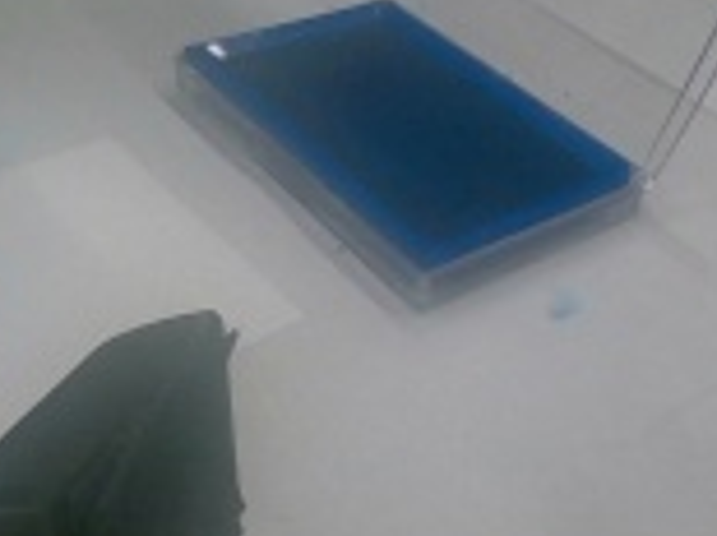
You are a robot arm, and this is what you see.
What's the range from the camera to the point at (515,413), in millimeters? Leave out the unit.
245
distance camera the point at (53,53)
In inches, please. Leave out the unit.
14.7
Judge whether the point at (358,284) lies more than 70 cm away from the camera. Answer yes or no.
no
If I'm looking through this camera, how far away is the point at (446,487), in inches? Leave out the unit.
8.9
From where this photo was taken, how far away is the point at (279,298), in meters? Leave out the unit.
0.277
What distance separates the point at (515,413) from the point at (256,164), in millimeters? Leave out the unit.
125
